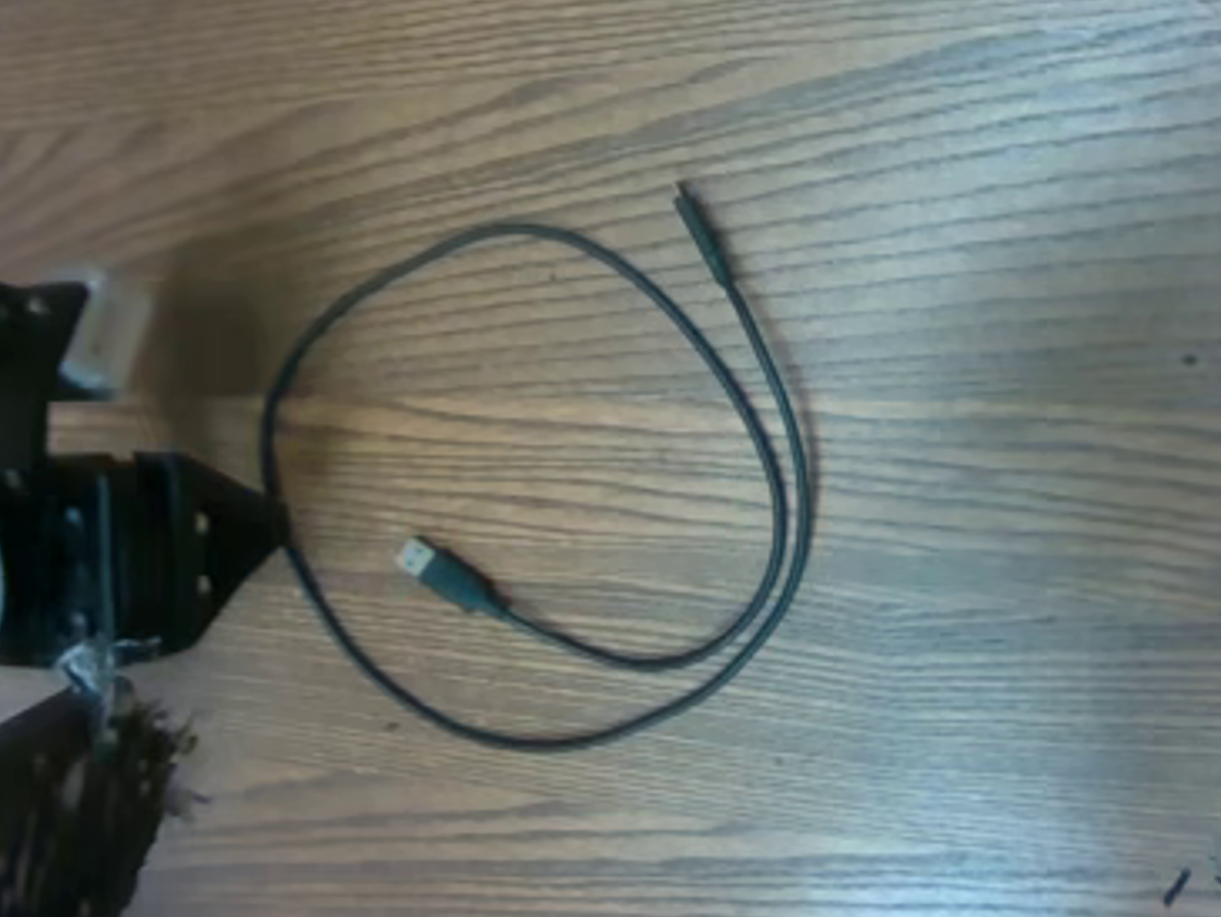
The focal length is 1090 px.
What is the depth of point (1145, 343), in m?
0.347
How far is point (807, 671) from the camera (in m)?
0.394
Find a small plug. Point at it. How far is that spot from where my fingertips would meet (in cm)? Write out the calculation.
Where the fingertips would meet: at (714, 741), depth: about 9.5 cm
Small plug: at (439, 567), depth: about 43.1 cm
Ahead = object depth - fingertip depth = 43.1 - 9.5 = 33.6 cm
Right of the fingertips: about -10.9 cm
Down from the fingertips: about 5.4 cm
Total distance = sqrt(ahead^2 + right^2 + down^2) = sqrt(33.6^2 + (-10.9)^2 + 5.4^2) = 35.7 cm
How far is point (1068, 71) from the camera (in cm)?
34.5
